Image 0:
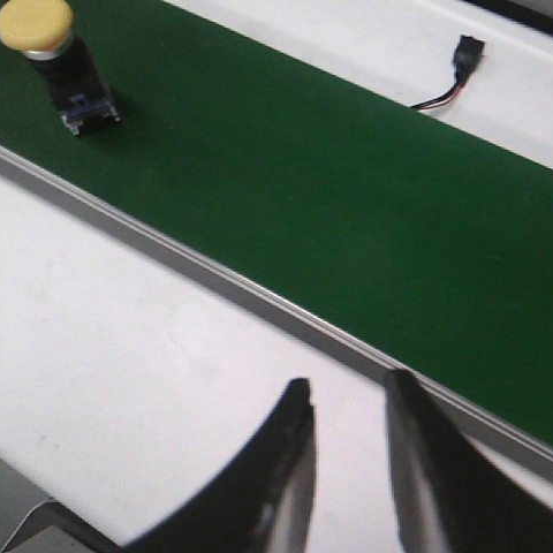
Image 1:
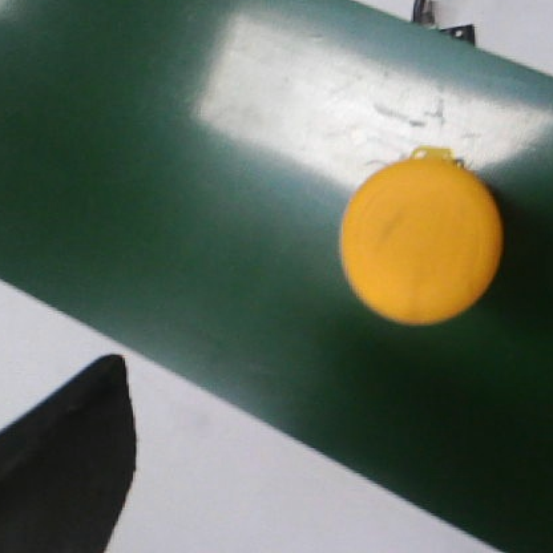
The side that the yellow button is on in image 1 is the right.
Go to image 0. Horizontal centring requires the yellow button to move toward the right.
